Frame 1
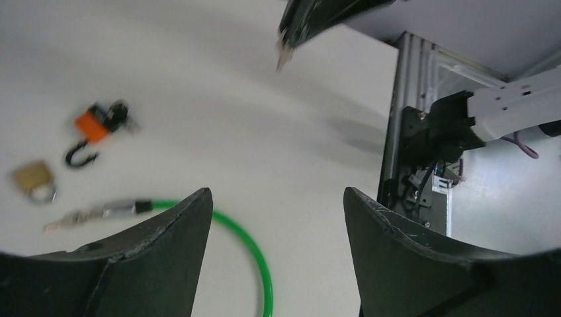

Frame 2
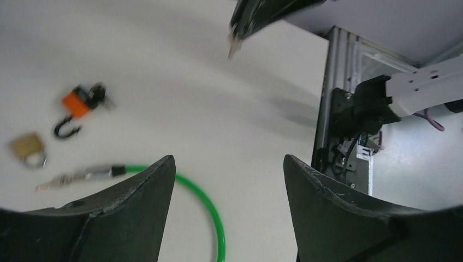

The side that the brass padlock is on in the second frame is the left.
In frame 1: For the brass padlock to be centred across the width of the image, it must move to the right.
